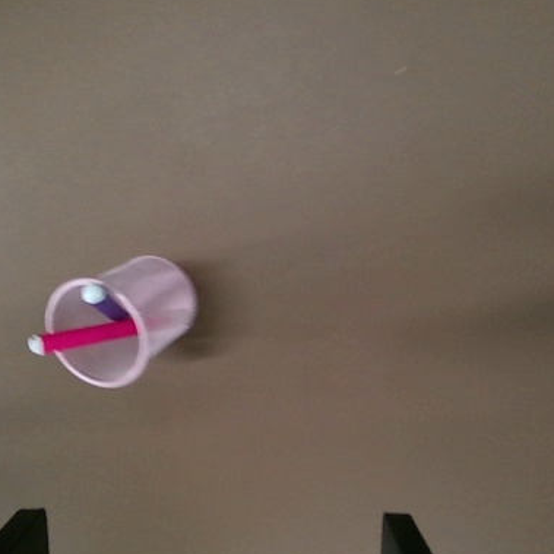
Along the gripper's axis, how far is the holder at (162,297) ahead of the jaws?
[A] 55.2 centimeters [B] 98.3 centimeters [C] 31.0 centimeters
[C]
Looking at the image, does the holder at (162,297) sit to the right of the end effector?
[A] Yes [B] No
[B]
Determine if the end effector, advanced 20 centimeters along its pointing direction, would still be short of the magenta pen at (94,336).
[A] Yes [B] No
[A]
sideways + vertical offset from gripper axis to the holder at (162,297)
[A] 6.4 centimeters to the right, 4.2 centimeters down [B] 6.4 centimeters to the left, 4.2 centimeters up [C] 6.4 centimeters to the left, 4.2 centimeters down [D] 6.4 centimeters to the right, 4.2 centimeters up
[B]
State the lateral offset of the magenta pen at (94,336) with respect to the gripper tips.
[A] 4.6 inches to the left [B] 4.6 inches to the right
[A]
